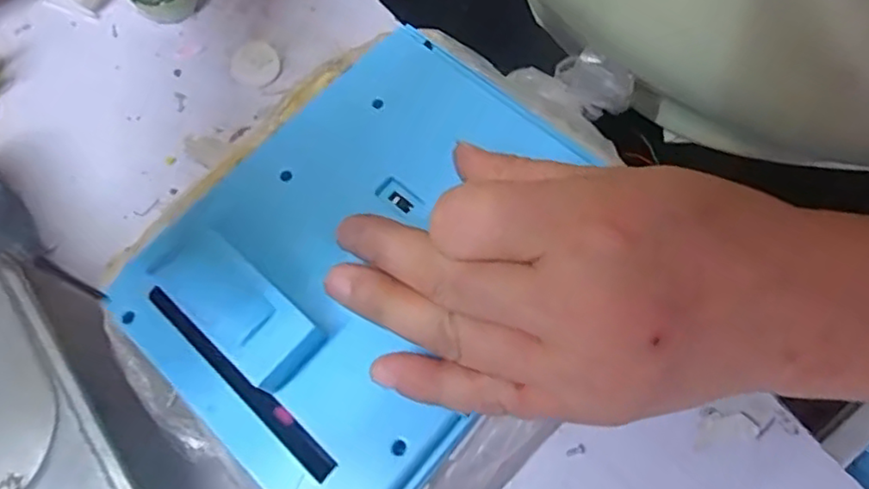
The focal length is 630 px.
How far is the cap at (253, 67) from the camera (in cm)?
32.1
